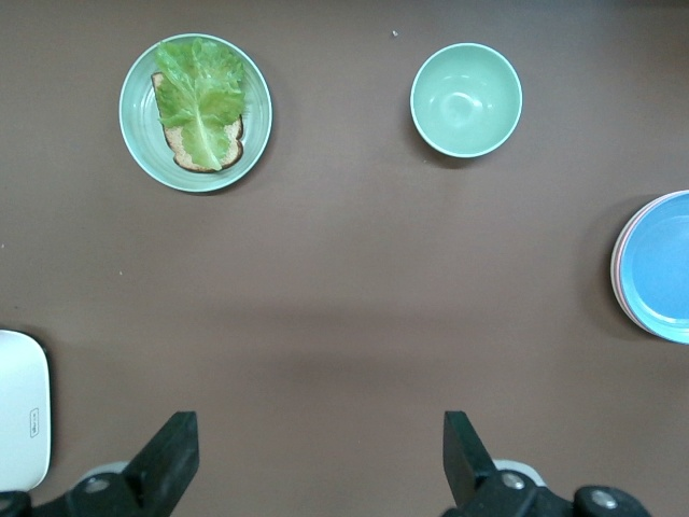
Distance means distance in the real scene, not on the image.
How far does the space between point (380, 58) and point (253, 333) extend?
0.41m

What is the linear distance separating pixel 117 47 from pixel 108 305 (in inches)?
13.82

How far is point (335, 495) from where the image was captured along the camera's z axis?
23.69 inches

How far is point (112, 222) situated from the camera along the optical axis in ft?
1.89

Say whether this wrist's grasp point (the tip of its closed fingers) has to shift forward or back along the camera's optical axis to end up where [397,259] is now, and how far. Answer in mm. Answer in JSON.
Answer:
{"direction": "forward", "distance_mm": 404}

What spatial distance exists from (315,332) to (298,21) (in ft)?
1.37

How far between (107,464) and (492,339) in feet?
1.93

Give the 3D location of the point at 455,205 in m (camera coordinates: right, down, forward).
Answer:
(0.145, -0.078, 0.561)

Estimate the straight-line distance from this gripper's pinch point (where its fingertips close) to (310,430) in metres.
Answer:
0.47

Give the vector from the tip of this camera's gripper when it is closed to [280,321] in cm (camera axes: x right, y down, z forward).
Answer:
(-8.3, 1.9, 41.6)

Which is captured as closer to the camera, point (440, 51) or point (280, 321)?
point (440, 51)

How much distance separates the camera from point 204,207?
57.1cm

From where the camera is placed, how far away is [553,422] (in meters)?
0.58

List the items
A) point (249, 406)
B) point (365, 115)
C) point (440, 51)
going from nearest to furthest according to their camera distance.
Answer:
point (440, 51) → point (365, 115) → point (249, 406)

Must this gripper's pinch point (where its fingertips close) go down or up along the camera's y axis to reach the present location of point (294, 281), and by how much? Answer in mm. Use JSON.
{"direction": "up", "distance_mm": 37}

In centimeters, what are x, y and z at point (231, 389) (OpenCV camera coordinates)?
(-16.5, 18.0, 59.2)

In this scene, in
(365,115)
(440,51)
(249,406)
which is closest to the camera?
(440,51)

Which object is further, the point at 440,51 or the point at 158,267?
the point at 158,267

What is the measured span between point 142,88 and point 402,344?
1.601 feet

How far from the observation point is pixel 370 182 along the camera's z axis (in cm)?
56.1

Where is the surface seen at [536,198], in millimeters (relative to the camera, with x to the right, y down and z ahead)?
(253, -86, 558)

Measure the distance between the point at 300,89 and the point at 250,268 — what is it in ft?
0.82

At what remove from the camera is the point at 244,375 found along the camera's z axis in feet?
1.93

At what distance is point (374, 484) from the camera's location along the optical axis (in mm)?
599

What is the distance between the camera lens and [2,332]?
0.57 m

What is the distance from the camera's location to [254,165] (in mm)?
563

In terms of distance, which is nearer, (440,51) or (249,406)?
(440,51)
